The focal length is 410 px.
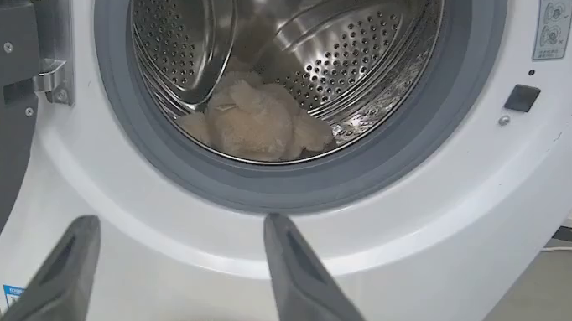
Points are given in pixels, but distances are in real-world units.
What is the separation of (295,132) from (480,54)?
1.148 feet

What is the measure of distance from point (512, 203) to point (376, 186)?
0.126m

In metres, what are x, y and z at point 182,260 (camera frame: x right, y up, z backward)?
(-0.120, -0.115, -0.453)

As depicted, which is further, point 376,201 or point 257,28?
point 257,28

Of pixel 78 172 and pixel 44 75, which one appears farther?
pixel 78 172

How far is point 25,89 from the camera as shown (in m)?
0.304

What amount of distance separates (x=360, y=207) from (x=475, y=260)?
0.135 meters

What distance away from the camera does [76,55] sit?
0.351 m

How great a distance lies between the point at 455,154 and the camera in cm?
43.3

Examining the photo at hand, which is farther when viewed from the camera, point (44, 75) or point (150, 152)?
point (150, 152)

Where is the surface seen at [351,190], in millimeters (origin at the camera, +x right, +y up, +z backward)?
(63, -32, -442)

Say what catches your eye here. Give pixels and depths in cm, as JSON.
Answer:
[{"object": "plush laundry", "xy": [257, 124], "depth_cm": 62.1}]

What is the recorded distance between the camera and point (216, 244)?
465 mm

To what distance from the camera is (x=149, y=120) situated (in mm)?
396

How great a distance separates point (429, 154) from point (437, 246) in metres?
0.102

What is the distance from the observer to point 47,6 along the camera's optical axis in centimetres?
31.9

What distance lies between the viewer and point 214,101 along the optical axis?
638mm

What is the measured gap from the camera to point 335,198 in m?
0.445
